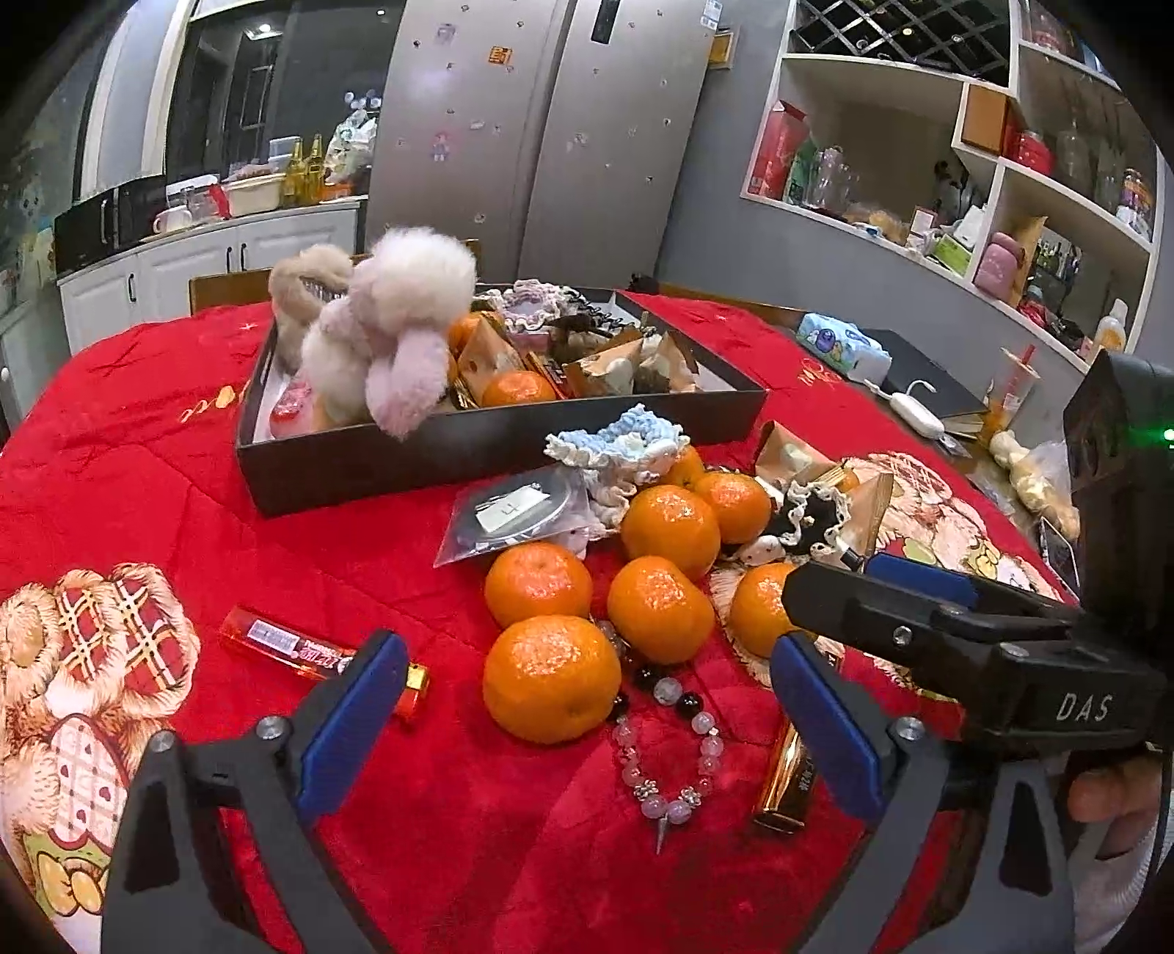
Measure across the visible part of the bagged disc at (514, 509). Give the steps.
Physical size ≈ 5.9 cm
Opposite edges: (446, 529), (586, 490)
Size in the image = √((586 - 446)² + (529 - 490)²) = 145 px
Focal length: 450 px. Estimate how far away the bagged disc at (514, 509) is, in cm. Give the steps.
Distance from the camera = focal length × physical size / size in the image = 450 × 5.9 / 145 = 18.3 cm
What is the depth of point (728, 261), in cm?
110.0
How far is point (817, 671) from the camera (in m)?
0.09
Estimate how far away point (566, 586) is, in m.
0.15
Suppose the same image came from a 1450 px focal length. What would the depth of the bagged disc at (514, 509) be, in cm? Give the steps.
Distance from the camera = focal length × physical size / size in the image = 1450 × 5.9 / 145 = 59.0 cm
